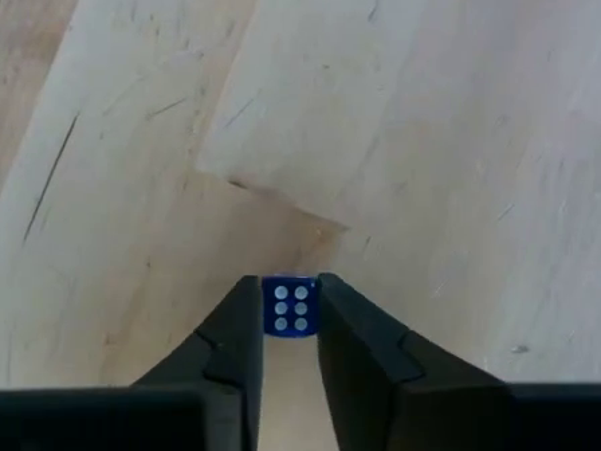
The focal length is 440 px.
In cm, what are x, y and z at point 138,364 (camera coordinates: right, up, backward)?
(-4.2, -3.6, -11.0)

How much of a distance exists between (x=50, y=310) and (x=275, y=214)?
0.212ft

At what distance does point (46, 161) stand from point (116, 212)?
0.024 meters

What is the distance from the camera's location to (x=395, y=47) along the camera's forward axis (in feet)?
0.393

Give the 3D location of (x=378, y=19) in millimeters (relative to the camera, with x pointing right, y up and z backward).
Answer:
(21, 55, -120)

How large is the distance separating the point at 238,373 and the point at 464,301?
76 millimetres

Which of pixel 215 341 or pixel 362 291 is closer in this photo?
pixel 215 341

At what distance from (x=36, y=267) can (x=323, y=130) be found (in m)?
0.084

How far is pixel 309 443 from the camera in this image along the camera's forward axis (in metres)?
0.113

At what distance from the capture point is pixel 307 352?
0.373 feet

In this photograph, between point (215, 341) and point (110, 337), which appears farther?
point (110, 337)

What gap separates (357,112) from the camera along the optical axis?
118mm

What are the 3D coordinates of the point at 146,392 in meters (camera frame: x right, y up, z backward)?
(-0.013, -0.014, -0.035)

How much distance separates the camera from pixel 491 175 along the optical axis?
12.0cm

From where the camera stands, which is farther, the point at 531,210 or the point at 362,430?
the point at 531,210

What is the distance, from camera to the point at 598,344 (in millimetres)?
120

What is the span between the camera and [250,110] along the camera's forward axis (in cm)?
11.6

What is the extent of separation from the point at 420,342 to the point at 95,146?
9.3 centimetres

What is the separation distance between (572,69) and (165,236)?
0.117m

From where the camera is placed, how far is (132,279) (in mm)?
111

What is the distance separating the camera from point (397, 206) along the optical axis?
11.8 centimetres
